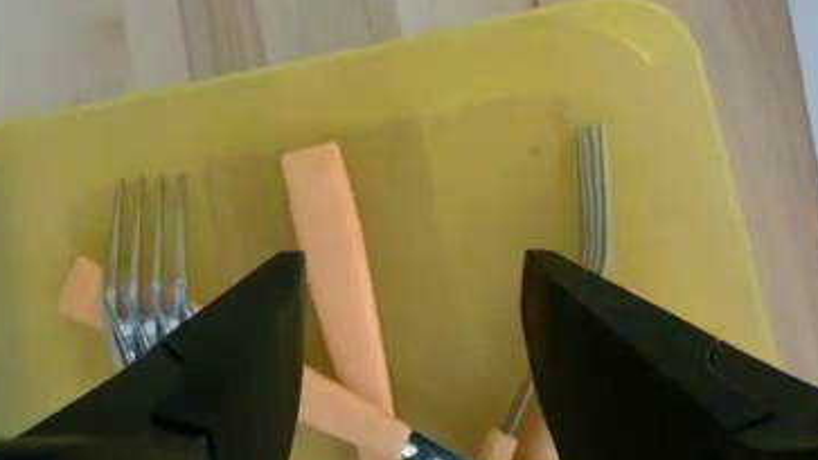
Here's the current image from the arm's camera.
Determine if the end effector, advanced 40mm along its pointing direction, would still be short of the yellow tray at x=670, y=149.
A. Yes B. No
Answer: A
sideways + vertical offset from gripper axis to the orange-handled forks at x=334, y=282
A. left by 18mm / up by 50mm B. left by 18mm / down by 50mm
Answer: B
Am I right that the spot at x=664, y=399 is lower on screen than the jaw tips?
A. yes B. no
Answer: A
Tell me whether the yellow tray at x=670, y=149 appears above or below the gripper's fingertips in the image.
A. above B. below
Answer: A
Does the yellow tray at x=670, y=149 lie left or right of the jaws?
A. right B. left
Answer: A
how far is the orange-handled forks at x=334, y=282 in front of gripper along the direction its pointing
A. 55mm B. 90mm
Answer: B
